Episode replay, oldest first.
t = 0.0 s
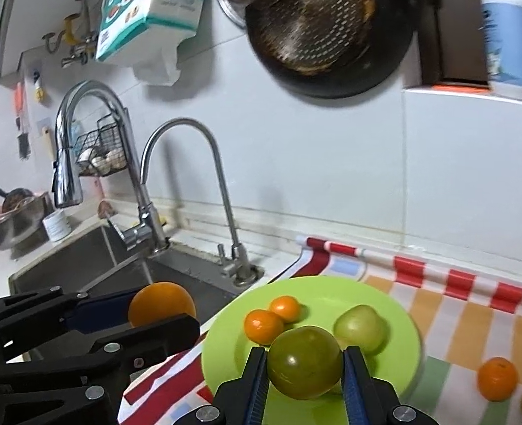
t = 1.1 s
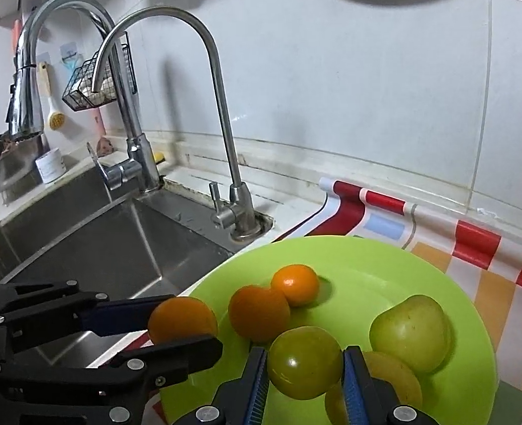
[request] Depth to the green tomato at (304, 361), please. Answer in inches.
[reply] 3.8 in
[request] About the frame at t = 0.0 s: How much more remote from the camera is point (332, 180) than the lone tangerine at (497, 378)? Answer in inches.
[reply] 9.6 in
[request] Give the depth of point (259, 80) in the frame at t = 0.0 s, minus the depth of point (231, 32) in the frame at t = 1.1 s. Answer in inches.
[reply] 2.8 in
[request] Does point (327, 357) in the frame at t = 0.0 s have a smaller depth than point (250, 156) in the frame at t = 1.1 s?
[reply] yes
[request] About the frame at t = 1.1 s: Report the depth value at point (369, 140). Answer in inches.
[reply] 11.7 in
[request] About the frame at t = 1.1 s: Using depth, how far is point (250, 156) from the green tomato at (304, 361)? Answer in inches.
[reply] 14.2 in
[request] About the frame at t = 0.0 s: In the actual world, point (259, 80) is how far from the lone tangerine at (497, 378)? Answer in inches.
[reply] 18.4 in
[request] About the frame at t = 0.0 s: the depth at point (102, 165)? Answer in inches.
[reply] 28.0 in
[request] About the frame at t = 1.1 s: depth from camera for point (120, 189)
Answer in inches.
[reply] 21.8 in
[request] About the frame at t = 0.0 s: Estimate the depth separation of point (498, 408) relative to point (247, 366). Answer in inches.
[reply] 2.7 in
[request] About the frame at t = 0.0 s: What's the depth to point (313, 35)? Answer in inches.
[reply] 12.1 in
